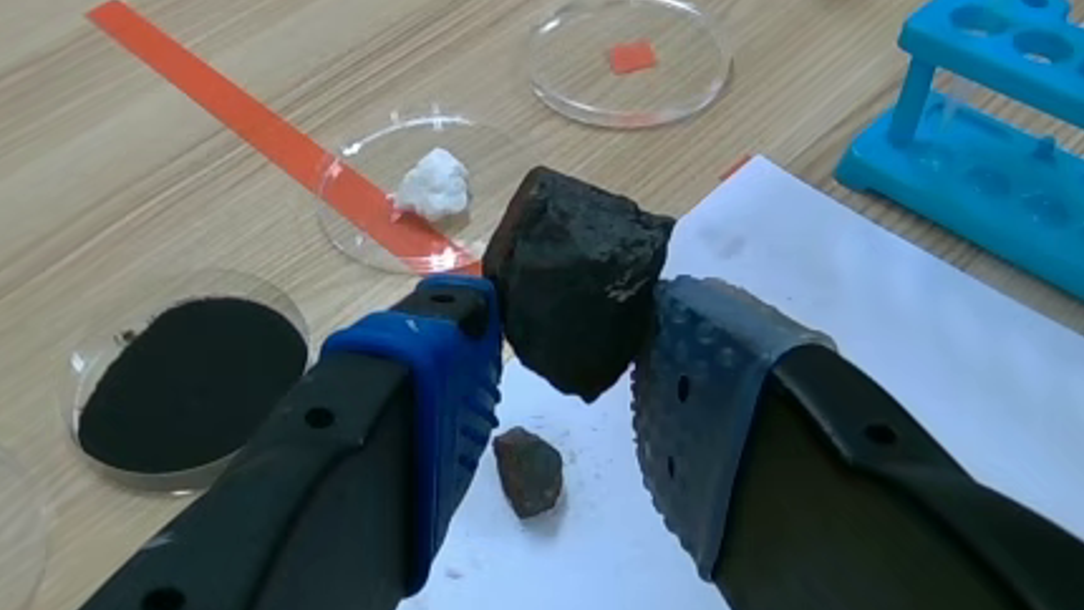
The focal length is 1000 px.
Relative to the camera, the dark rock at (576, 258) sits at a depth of 13.4cm.
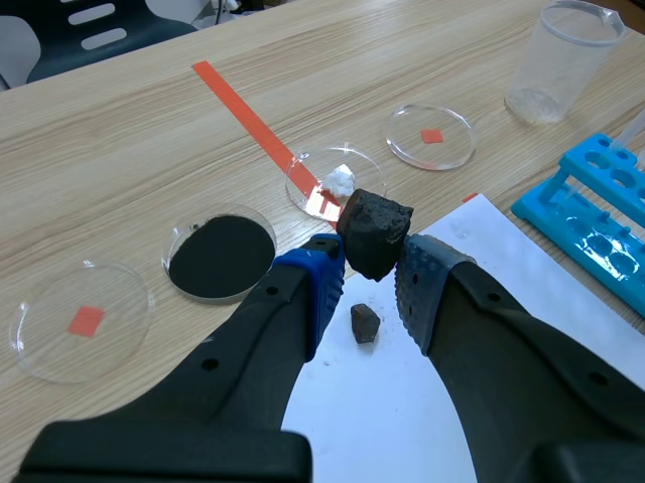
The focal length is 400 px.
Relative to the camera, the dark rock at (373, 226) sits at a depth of 13.4cm.
